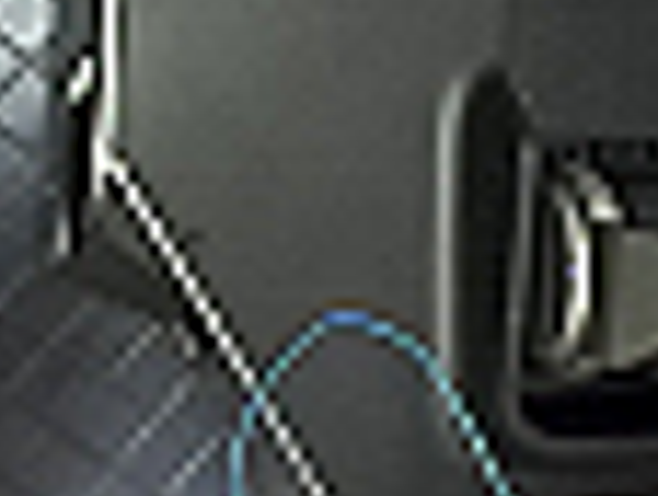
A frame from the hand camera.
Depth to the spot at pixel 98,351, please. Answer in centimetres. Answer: 88.9 centimetres
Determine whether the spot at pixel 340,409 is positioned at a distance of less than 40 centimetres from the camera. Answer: no
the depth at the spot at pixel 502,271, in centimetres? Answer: 59.9 centimetres
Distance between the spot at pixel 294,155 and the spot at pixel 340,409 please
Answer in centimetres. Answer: 14.6 centimetres
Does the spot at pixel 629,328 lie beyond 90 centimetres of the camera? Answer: no
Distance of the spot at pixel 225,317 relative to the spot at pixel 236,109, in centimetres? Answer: 11.3 centimetres
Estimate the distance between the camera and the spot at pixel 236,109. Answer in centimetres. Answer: 58.1 centimetres
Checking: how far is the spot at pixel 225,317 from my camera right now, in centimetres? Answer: 58.2 centimetres
